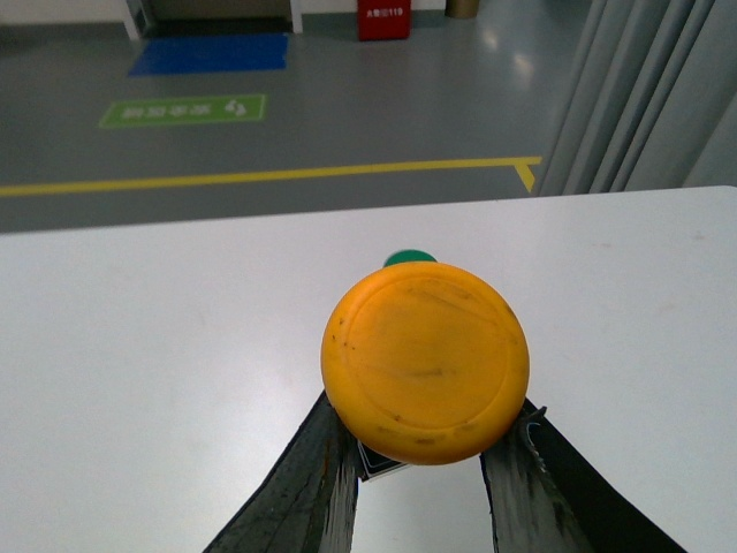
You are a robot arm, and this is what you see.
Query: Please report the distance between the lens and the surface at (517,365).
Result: 7.9 cm
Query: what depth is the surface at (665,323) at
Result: 35.9 cm
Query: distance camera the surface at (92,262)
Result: 40.0 cm
